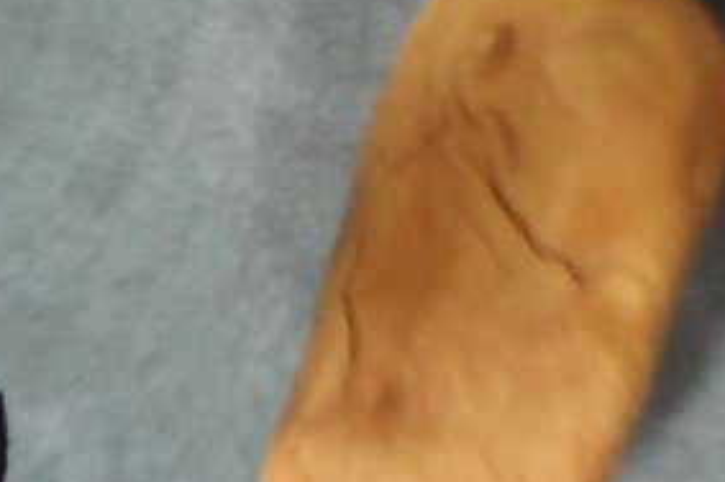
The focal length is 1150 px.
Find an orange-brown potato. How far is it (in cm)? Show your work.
Pixel: (562, 106)
Opposite edges: (344, 218), (660, 332)
Span in the image = sqrt((660 - 344)**2 + (332 - 218)**2) = 336 px
Actual span ~ 4.2 cm
Distance = focal length * actual span / span in the image = 1150 * 4.2 / 336 = 14.4 cm
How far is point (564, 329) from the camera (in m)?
0.138
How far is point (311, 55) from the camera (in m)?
0.194
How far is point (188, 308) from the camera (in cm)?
20.5
